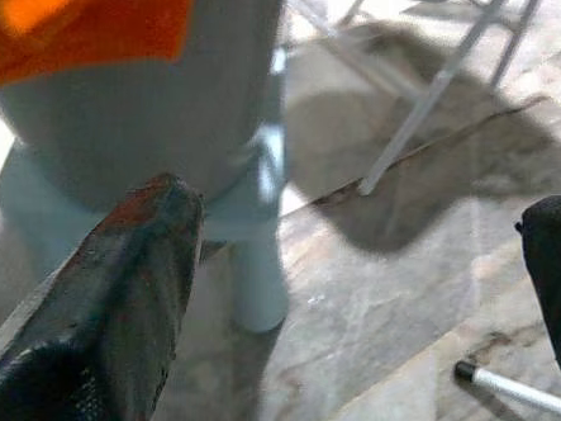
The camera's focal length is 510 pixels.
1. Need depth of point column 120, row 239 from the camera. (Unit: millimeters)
75
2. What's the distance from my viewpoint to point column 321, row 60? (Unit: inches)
42.7
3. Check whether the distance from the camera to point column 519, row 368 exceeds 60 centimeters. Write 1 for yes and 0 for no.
1
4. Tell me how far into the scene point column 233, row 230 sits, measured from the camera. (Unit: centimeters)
56.6
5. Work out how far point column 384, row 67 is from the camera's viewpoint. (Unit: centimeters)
109.0
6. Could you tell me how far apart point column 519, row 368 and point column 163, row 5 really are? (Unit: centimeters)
76.7
